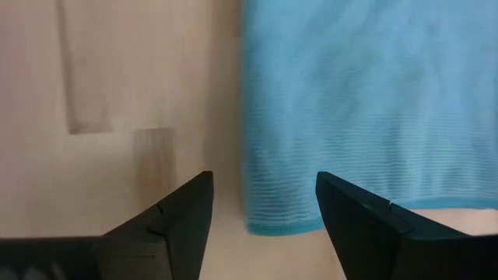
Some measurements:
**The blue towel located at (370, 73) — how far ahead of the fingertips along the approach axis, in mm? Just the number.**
51

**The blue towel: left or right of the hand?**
right

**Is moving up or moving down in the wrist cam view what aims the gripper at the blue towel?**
up

